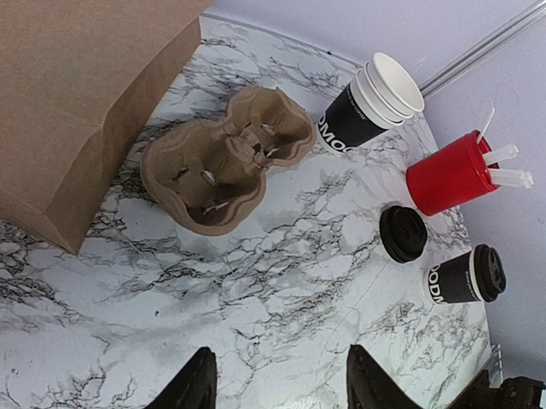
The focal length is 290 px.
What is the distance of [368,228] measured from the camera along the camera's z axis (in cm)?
39.3

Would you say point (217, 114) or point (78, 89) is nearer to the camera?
point (78, 89)

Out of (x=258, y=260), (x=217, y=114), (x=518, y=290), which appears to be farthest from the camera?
(x=518, y=290)

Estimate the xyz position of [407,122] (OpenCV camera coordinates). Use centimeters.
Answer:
(29.2, -19.9, 58.7)

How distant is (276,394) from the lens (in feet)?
0.812

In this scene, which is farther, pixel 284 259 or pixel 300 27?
pixel 300 27

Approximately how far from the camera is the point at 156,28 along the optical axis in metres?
0.181

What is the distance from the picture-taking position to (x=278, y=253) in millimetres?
307

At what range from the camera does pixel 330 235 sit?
1.156 feet

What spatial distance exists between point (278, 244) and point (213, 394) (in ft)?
0.739

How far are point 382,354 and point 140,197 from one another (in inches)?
13.55

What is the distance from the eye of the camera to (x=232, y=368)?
0.781ft

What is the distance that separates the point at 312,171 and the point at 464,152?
0.843 feet

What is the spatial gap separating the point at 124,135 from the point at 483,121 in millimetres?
769

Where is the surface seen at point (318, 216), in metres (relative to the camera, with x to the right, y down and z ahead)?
(0.050, 0.007, 0.354)

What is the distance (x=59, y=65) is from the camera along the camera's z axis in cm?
13.5

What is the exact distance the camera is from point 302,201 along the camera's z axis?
1.142 feet

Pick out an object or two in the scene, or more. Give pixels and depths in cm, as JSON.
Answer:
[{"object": "paper bag", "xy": [78, 102], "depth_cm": 13.3}, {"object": "cup tray", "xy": [226, 163], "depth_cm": 28.0}]
